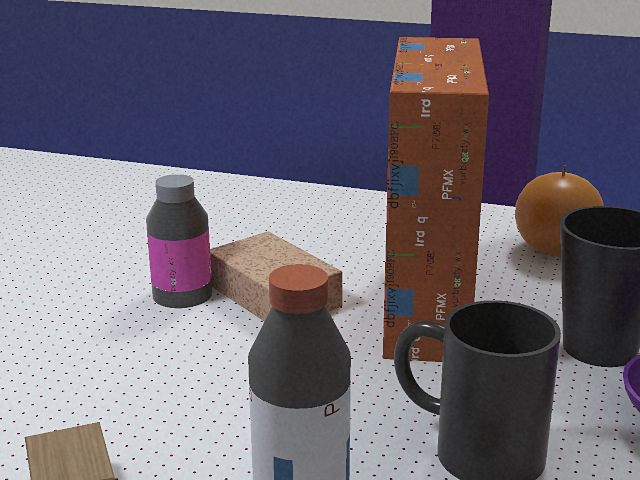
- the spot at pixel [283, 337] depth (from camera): 0.479 m.
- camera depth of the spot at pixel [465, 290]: 0.668 m.
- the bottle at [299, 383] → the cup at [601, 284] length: 0.273 m.
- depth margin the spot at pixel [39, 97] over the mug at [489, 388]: 3.130 m.
